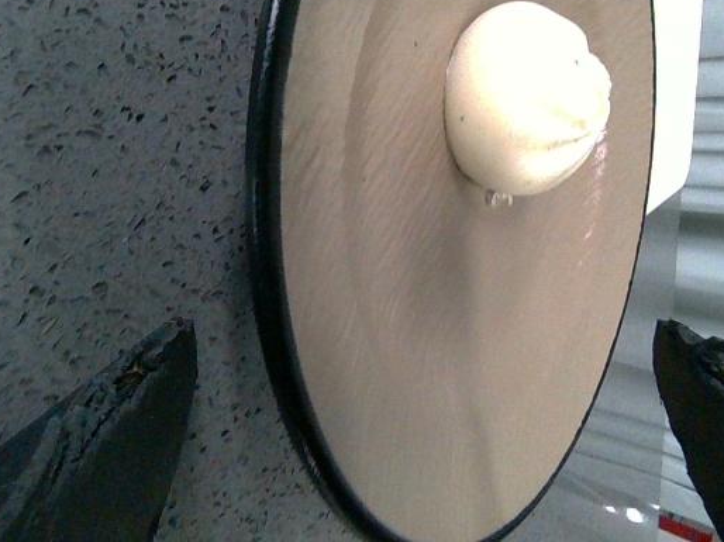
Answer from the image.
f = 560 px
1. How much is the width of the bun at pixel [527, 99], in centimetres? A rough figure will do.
5 cm
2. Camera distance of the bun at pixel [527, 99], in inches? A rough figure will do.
6 in
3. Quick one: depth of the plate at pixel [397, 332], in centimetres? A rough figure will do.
15 cm
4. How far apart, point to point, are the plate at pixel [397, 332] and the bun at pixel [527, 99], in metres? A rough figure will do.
0.07 m
